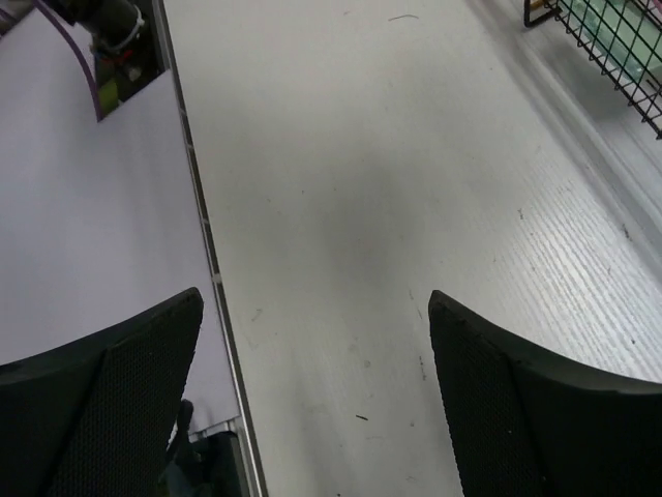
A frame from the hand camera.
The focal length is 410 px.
What lateral correction lines the TCP up with the black rack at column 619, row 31? Tell me briefly.
=> Around 20.6 centimetres to the right.
Distance the end effector must still advance to come level with the black rack? Tell me briefly.
=> Close to 21.8 centimetres.
